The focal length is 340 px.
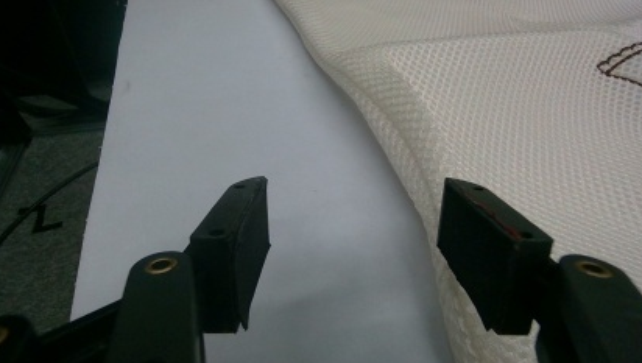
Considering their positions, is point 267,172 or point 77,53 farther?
point 77,53

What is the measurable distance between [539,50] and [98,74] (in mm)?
1490

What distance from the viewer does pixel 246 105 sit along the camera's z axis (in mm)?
202

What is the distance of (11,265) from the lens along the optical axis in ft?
3.234

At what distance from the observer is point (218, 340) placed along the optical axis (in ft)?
0.389

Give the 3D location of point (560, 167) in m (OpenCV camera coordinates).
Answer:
(0.123, -0.007, 0.172)

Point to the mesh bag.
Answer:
(521, 114)

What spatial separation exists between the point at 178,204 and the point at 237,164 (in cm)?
3.4

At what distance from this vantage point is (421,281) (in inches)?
5.23

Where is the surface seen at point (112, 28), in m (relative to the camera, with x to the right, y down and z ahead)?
(-0.764, -0.561, 1.240)

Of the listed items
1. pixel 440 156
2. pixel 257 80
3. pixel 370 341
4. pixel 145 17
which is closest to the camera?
pixel 370 341

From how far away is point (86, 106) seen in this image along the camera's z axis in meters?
1.282

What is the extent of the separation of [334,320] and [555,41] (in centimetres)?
23.1

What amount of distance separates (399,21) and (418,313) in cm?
23.8

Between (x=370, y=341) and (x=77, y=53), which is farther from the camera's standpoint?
(x=77, y=53)

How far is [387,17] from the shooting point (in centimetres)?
28.0

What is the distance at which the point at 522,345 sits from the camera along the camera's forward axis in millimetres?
86

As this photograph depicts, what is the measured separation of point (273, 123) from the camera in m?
0.191
